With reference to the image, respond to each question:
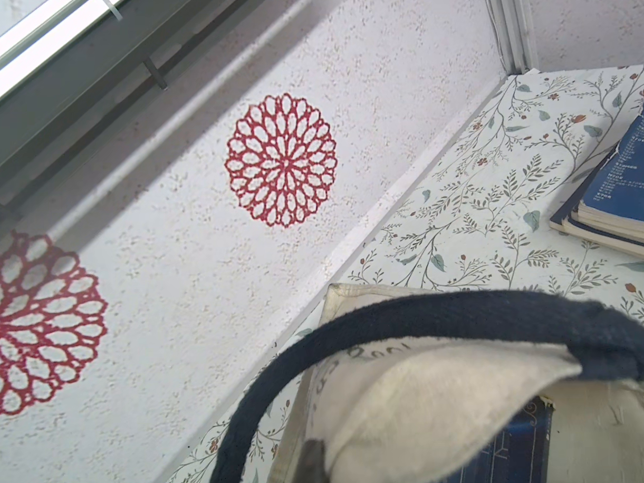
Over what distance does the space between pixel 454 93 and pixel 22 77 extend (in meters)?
0.568

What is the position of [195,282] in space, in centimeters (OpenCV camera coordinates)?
(-16.7, 5.2, 48.1)

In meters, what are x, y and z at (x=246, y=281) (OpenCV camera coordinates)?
(-0.109, 0.055, 0.515)

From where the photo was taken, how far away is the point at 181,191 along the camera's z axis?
17.35 inches

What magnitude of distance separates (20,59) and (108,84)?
0.116 meters

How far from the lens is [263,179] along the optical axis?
488 millimetres

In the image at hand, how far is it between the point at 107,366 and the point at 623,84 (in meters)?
0.750

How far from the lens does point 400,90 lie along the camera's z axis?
55.0cm

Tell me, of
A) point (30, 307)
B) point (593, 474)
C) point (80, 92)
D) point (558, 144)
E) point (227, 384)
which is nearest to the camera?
point (593, 474)

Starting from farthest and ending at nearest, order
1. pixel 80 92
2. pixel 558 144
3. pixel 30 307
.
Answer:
pixel 558 144, pixel 30 307, pixel 80 92

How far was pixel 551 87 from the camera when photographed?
1.754 ft

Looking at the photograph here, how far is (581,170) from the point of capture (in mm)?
412

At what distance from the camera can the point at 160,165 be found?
42.3 centimetres

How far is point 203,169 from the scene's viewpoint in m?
0.446

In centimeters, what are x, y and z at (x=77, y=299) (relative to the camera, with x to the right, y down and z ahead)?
(-27.8, 6.3, 42.0)

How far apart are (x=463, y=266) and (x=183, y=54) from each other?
1.180 ft

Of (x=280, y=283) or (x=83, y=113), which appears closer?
(x=83, y=113)

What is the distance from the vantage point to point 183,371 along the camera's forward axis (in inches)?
19.80

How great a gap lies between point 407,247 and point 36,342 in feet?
1.516

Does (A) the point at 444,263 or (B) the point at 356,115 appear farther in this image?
(B) the point at 356,115

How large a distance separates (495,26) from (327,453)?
725 millimetres

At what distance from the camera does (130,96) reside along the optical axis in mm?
309
